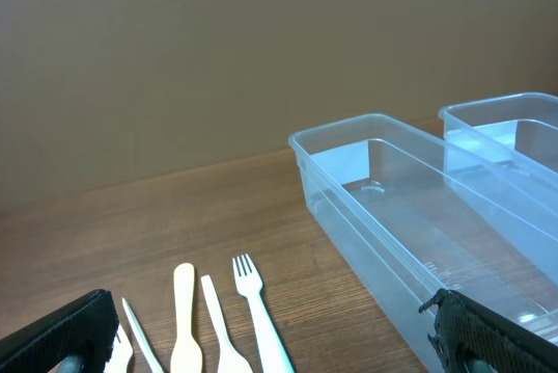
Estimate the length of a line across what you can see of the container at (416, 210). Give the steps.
True size: about 15.6 cm
Opposite edges: (377, 300), (522, 191)
Size in pixels = sqrt((522 - 377)^2 + (300 - 191)^2) = 181 px
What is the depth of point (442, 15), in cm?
56.3
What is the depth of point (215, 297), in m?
0.340
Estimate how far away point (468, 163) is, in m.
0.321
